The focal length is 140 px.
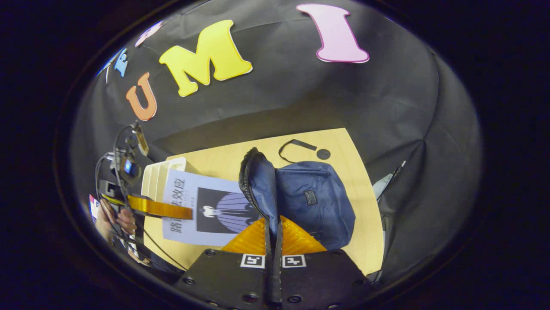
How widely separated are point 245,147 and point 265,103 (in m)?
0.27

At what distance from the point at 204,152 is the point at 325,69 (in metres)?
0.76

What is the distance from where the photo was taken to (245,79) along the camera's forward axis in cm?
41.9

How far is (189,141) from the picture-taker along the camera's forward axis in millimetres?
726

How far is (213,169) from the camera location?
2.142 feet

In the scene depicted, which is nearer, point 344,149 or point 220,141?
point 344,149

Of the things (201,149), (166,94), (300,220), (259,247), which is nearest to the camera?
(259,247)

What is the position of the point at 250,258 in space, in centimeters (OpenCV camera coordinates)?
(-1.3, 6.0, 6.7)

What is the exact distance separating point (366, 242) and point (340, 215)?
146mm

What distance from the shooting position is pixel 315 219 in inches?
14.29

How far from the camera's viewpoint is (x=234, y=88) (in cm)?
45.4

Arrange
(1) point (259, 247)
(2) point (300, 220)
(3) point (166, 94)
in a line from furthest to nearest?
(3) point (166, 94) > (2) point (300, 220) > (1) point (259, 247)

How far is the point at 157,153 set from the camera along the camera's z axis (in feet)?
2.78

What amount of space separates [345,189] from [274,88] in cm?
47.5

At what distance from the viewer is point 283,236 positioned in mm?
104

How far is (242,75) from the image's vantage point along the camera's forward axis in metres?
0.41

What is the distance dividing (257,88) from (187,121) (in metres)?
0.41

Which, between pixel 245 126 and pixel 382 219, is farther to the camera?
pixel 382 219

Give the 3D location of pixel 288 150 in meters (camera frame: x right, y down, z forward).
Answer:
(0.071, -0.085, 0.597)

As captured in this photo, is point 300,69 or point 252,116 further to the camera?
point 252,116

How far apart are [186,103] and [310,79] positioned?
0.55 meters

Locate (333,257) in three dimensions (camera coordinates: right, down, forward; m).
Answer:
(0.037, 0.060, 0.062)

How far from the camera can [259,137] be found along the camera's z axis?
685 mm
